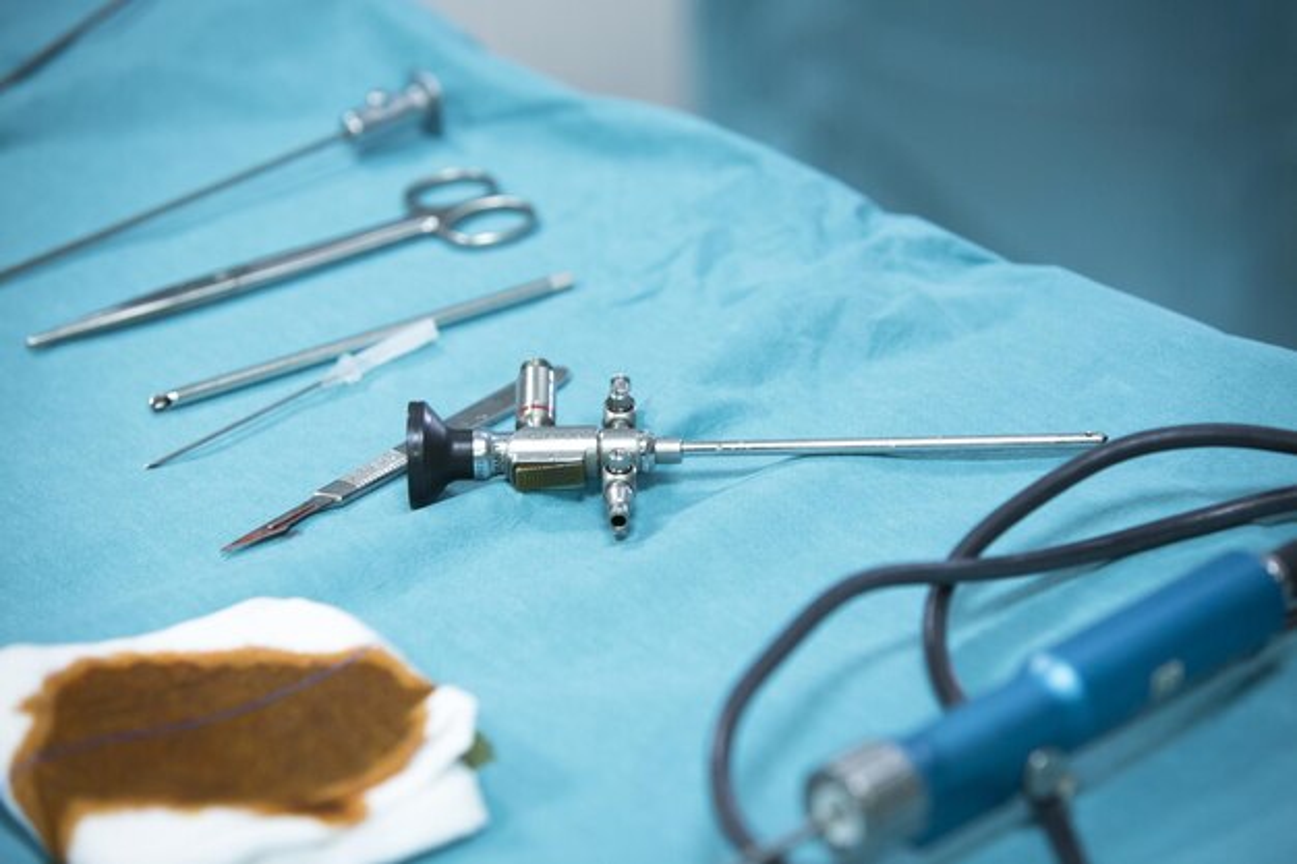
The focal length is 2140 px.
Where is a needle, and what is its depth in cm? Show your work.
Position in the image: (330, 378)
Edge pixels: (146, 469), (436, 326)
Apparent span = √((436 - 146)² + (469 - 326)²) = 323 px
True span ≈ 10.5 cm
Distance = focal length × true span / apparent span = 2140 × 10.5 / 323 = 69.6 cm
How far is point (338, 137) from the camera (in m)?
0.82
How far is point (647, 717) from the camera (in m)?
0.54
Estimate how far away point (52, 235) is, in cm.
77.7
